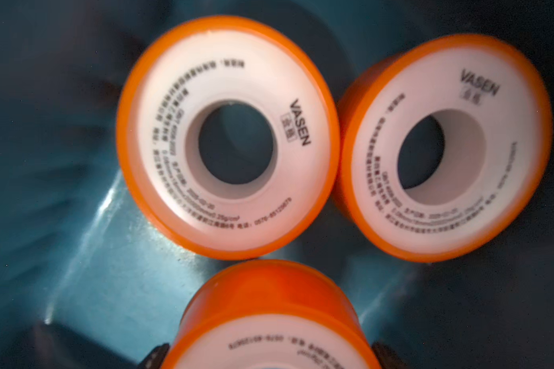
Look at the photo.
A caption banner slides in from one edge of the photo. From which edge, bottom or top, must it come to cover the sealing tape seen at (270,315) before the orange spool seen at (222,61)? bottom
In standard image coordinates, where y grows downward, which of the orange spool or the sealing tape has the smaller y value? the orange spool
